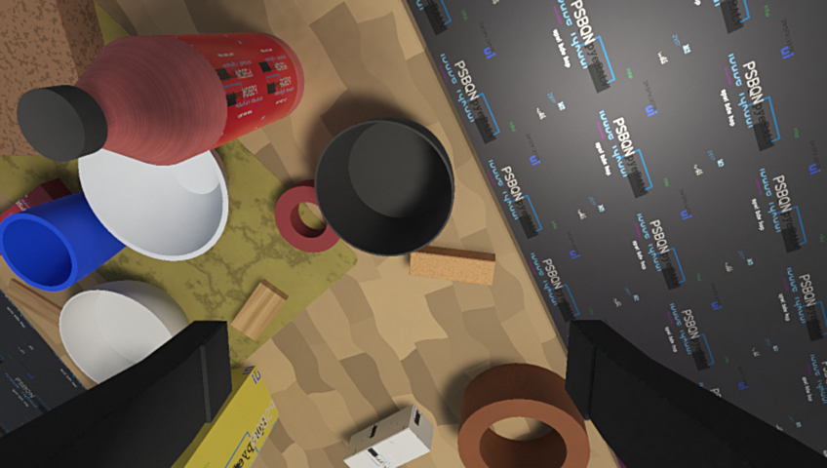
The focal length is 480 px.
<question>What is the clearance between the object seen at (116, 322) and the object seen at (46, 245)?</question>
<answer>31 mm.</answer>
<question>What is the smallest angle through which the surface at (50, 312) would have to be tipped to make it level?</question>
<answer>0°.</answer>
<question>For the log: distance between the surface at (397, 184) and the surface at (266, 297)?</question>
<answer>170 mm.</answer>
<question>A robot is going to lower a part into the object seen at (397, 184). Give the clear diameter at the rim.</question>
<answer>97 mm.</answer>
